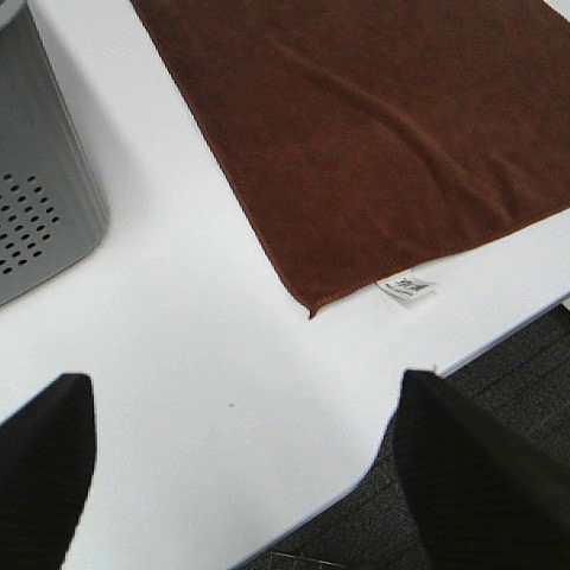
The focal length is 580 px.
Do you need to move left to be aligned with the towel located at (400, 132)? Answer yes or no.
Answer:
No.
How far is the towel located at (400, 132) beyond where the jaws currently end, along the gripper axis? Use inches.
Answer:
14.3 in.
